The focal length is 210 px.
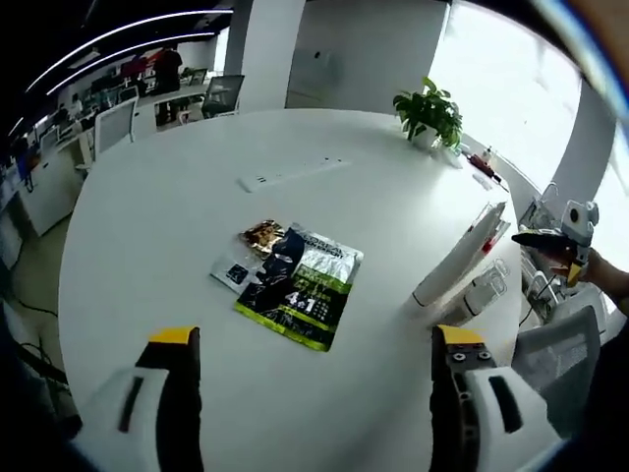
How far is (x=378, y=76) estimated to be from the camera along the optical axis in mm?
1992

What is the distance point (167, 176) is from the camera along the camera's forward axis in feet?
1.201

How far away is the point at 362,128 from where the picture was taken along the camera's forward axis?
85.8 centimetres

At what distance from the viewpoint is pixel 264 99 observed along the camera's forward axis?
2306 mm

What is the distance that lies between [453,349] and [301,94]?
3.761m

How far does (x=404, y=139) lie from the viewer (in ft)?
2.968

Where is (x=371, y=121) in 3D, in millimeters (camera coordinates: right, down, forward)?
(301, -657, 1035)

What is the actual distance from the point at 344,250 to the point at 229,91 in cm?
197.5

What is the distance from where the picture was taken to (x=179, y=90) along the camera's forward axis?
1.660 m

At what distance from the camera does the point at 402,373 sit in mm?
188

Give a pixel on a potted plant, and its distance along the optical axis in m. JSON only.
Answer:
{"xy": [430, 113], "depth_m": 0.715}

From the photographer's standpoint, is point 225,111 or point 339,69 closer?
point 225,111

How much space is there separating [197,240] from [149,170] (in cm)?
32.0

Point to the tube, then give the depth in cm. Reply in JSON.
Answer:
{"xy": [458, 259], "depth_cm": 16.5}

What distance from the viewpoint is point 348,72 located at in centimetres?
222.1

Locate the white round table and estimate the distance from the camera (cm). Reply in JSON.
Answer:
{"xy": [177, 246], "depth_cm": 25.4}

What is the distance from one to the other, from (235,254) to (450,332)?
0.850 ft

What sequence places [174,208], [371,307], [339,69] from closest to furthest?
[371,307]
[174,208]
[339,69]

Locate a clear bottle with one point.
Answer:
[486,287]

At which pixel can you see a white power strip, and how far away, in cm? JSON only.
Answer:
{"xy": [293, 174], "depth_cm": 43.6}

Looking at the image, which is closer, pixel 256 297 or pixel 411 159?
pixel 256 297

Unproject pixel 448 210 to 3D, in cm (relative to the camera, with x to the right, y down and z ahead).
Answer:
(34.4, -6.7, 46.9)
